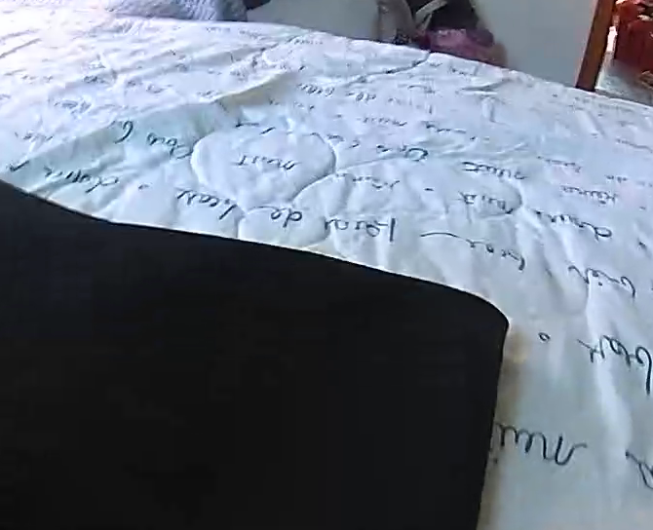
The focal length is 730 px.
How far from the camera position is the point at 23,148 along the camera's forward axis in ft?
1.31

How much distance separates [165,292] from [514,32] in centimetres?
255.9

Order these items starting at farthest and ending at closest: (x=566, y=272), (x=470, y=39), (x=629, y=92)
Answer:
1. (x=629, y=92)
2. (x=470, y=39)
3. (x=566, y=272)

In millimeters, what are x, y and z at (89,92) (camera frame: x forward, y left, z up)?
(513, 173, 134)

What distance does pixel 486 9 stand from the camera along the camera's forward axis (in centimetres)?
250.5

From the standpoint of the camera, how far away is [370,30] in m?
2.16

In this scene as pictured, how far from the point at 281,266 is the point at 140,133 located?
0.22 metres

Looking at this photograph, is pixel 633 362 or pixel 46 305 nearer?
pixel 46 305

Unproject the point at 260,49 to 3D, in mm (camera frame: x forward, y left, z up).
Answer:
(707, 64, 218)

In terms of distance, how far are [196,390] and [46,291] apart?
2.67 inches

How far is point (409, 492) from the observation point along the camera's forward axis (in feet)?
0.58

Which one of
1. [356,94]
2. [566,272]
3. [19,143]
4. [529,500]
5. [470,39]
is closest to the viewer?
[529,500]

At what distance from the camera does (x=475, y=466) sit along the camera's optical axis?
190mm

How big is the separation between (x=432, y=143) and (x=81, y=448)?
35.4 centimetres

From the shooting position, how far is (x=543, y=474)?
20.2 centimetres

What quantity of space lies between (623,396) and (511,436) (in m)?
0.06

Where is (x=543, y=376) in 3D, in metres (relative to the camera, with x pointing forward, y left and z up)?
(0.247, -0.077, -0.038)

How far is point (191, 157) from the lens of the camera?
0.41 m

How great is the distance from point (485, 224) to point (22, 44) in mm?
541

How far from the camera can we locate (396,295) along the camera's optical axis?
0.801ft

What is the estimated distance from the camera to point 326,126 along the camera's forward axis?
485 mm

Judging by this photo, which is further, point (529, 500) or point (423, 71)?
point (423, 71)

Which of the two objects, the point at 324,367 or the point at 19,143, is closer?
the point at 324,367
